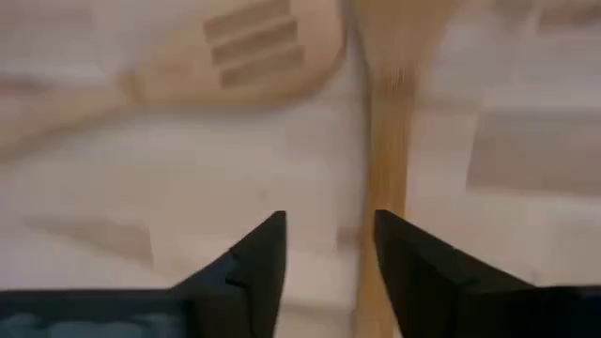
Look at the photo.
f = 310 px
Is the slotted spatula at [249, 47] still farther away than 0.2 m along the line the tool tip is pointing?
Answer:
nope
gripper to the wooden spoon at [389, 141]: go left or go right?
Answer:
right
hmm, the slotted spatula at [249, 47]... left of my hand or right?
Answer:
left
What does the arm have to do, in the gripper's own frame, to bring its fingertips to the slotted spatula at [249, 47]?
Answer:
left by 39 mm; up by 59 mm; forward by 68 mm
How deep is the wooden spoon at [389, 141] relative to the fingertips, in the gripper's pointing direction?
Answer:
54 mm
